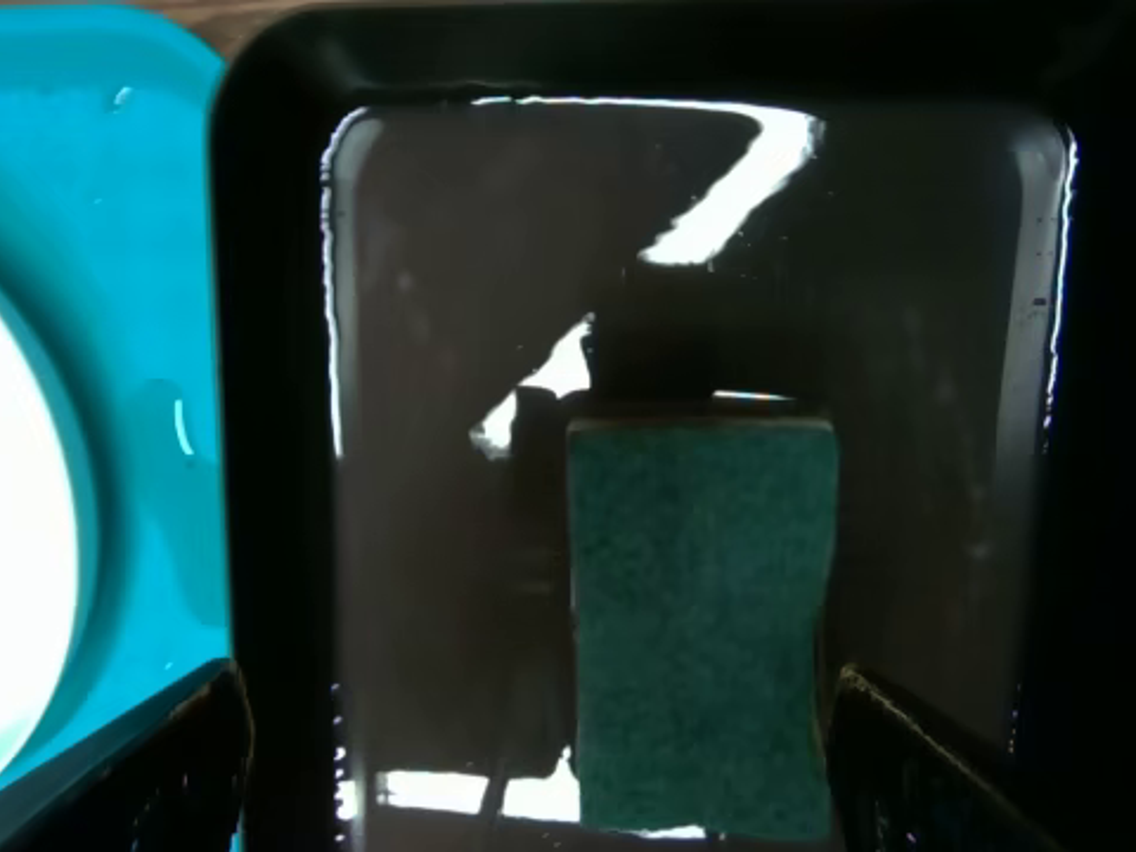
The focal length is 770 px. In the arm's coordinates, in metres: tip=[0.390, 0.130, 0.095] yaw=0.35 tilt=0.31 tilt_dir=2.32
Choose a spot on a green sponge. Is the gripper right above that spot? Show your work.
Green sponge: at (701, 495)
Where the gripper would land: (575, 544)
Offset right in the picture ≈ 0.026 m
Offset up in the picture ≈ 0.012 m
Picture right, in the arm's axes = (cos(yaw), sin(yaw)) = (cos(0.35), sin(0.35)) = (0.939, 0.343)
Picture up, in the arm's axes = (-sin(yaw), cos(yaw)) = (-0.343, 0.939)
Move = offset right × picture right + offset up × picture up = 0.026 × (0.939, 0.343) + 0.012 × (-0.343, 0.939) = (0.020, 0.020) m
Target = tip + move = (0.390, 0.130) + (0.020, 0.020) = (0.410, 0.150) m
Distance to move = √(0.020² + 0.020²) = 0.028 m
Lined up (within 0.02 m)? 0.028 ≥ 0.02, so no
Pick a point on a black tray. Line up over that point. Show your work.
Black tray: at (1134, 69)
Where the gripper would land: (575, 544)
Offset right in the picture ≈ 0.101 m
Offset up in the picture ≈ 0.094 m
Picture right, in the arm's axes = (cos(yaw), sin(yaw)) = (cos(0.35), sin(0.35)) = (0.939, 0.343)
Picture up, in the arm's axes = (-sin(yaw), cos(yaw)) = (-0.343, 0.939)
Move = offset right × picture right + offset up × picture up = 0.101 × (0.939, 0.343) + 0.094 × (-0.343, 0.939) = (0.063, 0.123) m
Target = tip + move = (0.390, 0.130) + (0.063, 0.123) = (0.453, 0.253) m
Distance to move = √(0.063² + 0.123²) = 0.138 m
Already lined up (within 0.02 m)? 0.138 ≥ 0.02, so no
